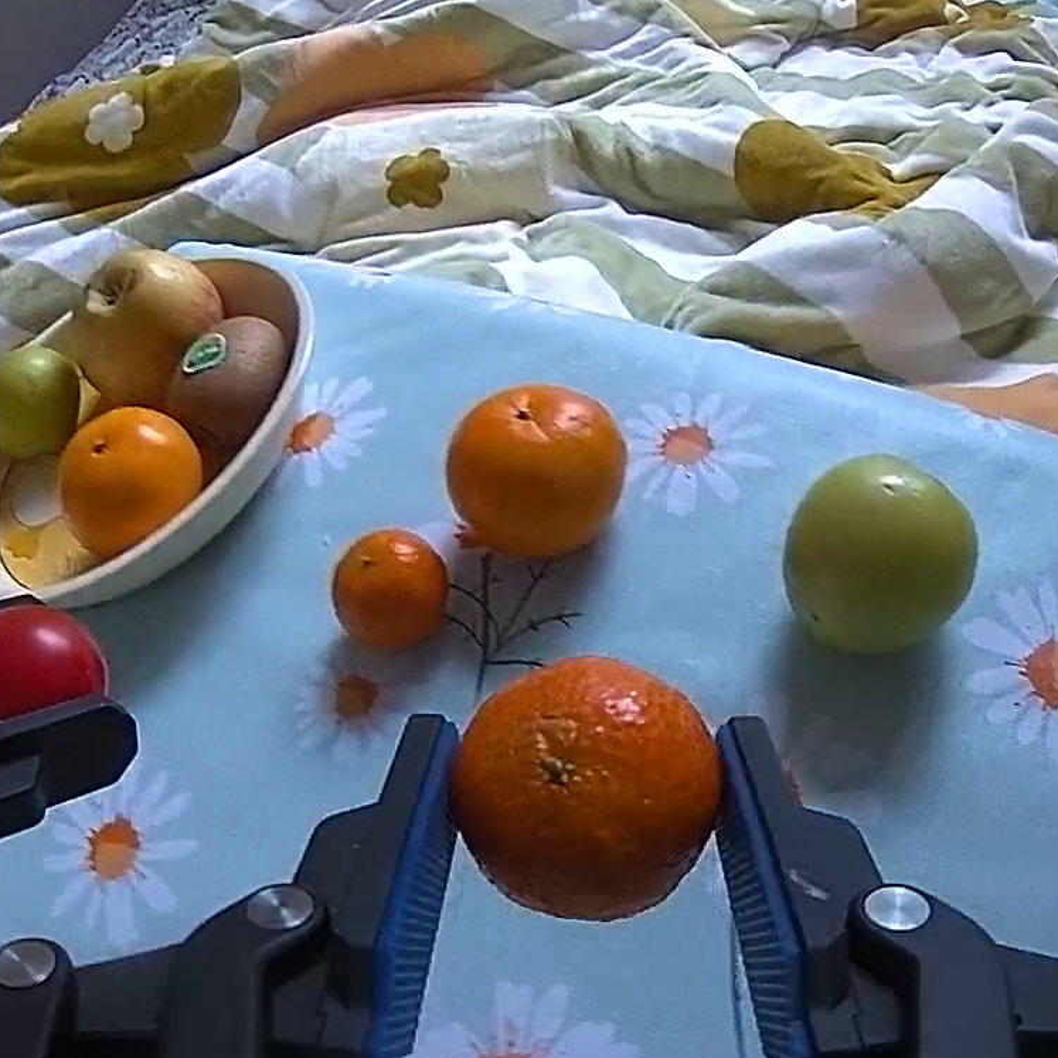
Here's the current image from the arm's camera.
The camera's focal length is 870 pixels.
If a vertical line is drawn on the image halfway between the tangerine located at <588, 769> and the green apple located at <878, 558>, is the green apple to its right or left?
=> right
If I poke the left side of the tangerine located at <588, 769>, as seen in the image, does it move closer to the green apple?
=> yes
A laser rangefinder at the camera fires one pulse that strikes both the green apple and the tangerine located at <588, 769>. Does the reflection off the green apple come back later?
=> yes
Would the camera flash's light be weaker by the time it reached the tangerine located at <588, 769> than at the green apple?
=> no
Which has less clearance from the photo's bottom edge, the green apple or the tangerine located at <588, 769>?
=> the tangerine
